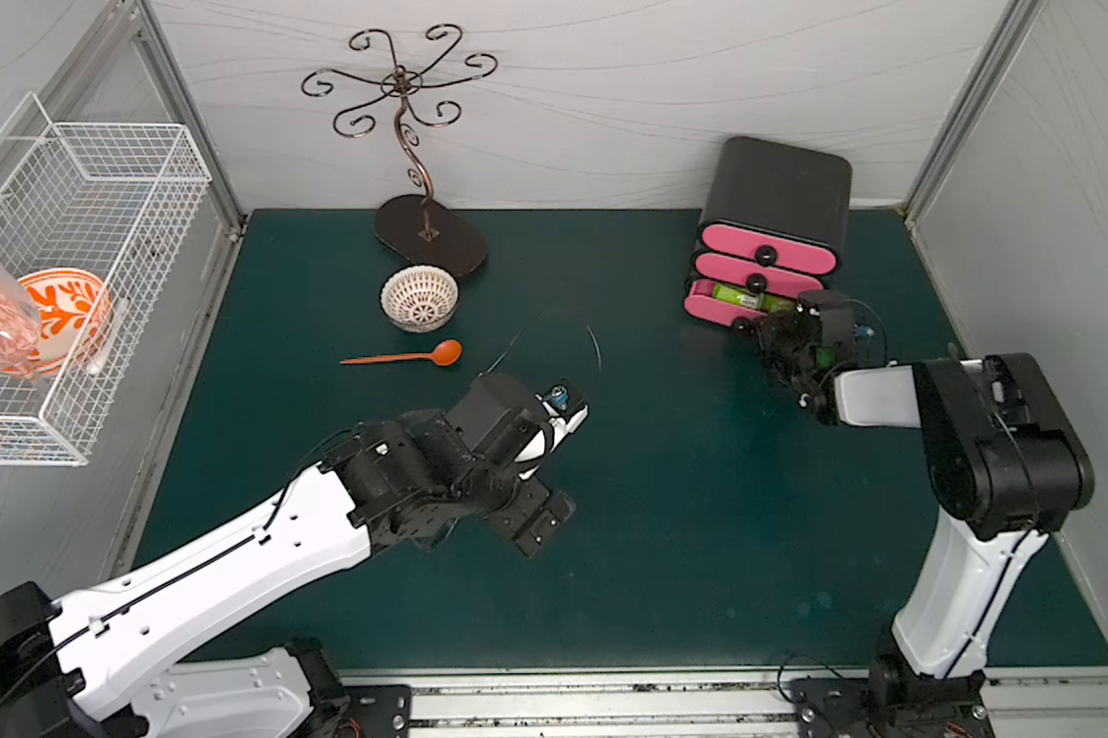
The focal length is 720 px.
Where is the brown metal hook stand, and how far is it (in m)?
(414, 230), 1.194 m
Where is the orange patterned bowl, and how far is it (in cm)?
(75, 309), 68.6 cm
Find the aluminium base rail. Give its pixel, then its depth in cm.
(611, 719), 76.8 cm
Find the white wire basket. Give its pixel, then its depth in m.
(8, 330), 0.561 m
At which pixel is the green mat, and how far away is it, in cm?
(703, 538), 89.2 cm
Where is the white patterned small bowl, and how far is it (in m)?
(419, 300), 1.104 m
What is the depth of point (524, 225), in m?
1.206
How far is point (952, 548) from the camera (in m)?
0.584
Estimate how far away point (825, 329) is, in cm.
81.9
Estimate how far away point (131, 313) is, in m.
0.683
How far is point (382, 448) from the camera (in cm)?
51.9
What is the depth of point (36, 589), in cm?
42.8
